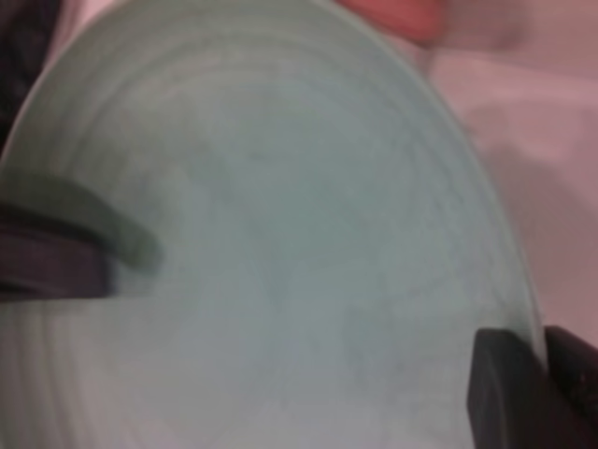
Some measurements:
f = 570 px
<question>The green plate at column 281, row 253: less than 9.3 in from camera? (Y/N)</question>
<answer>Y</answer>
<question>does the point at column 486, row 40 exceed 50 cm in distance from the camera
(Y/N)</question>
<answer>N</answer>
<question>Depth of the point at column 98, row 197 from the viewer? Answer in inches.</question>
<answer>About 7.9 in</answer>
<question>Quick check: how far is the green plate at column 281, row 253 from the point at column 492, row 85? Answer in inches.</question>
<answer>About 7.0 in</answer>
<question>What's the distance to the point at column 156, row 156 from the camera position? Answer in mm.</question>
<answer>About 189 mm</answer>
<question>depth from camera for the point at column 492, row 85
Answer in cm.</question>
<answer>About 28.6 cm</answer>
